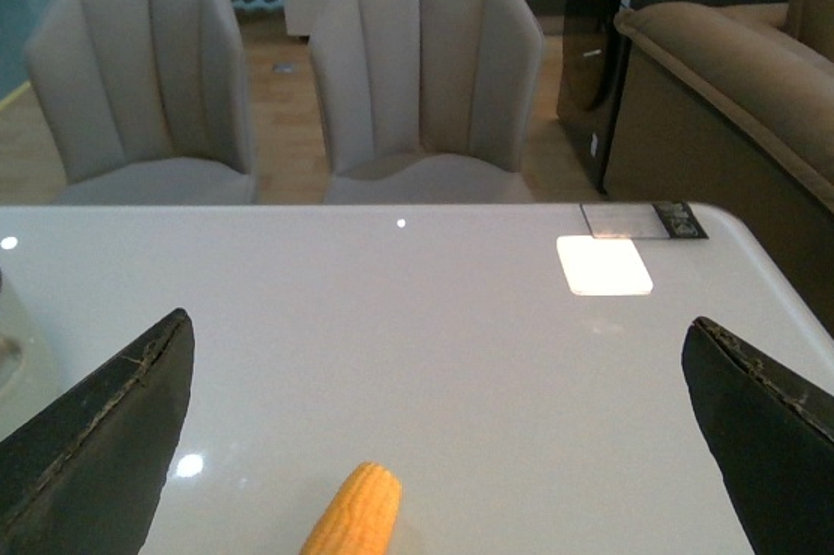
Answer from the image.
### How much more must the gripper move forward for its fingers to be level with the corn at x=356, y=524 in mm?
143mm

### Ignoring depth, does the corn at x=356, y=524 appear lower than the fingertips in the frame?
Yes

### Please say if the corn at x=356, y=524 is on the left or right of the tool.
Left

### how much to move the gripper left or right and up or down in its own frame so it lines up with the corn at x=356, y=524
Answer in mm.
Left by 29mm; down by 288mm

